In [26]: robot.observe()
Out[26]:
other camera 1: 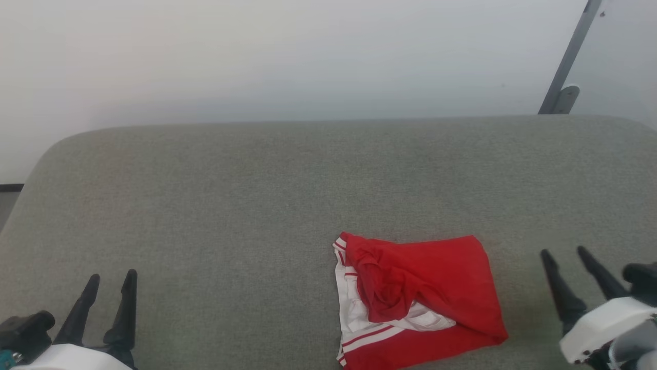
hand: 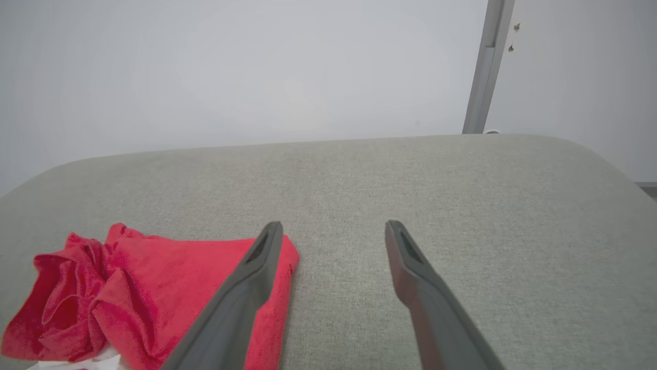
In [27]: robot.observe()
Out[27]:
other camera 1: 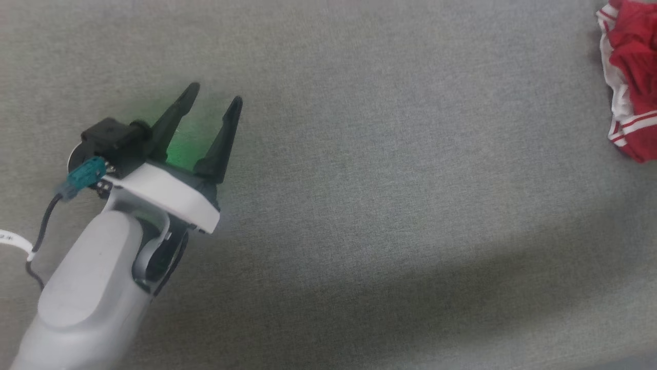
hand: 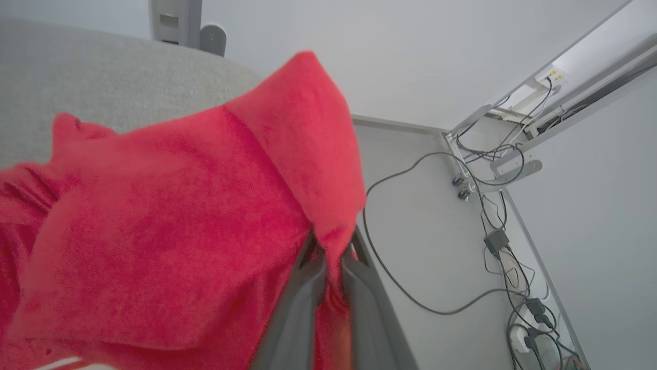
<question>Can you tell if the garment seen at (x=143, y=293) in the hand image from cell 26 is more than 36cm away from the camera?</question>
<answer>no</answer>
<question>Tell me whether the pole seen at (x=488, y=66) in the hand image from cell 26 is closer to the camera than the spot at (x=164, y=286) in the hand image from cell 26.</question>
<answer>no</answer>
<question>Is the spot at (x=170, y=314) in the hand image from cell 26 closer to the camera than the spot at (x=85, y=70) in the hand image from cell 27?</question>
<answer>yes</answer>
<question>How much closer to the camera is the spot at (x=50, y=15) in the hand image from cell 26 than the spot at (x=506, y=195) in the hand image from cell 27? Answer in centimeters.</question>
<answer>47.3cm</answer>
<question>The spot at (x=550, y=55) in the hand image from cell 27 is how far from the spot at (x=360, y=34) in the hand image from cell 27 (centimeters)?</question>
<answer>56.1cm</answer>
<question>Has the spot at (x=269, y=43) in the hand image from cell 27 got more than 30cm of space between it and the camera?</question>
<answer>yes</answer>
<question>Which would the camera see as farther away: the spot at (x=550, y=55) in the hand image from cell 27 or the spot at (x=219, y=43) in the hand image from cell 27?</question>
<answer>the spot at (x=550, y=55) in the hand image from cell 27</answer>
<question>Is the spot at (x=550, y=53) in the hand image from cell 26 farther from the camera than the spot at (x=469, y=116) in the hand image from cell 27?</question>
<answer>no</answer>
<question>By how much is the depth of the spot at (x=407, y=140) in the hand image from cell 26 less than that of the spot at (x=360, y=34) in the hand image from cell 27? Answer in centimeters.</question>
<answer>12.5cm</answer>
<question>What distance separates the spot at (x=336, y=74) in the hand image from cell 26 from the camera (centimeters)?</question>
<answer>53.1cm</answer>
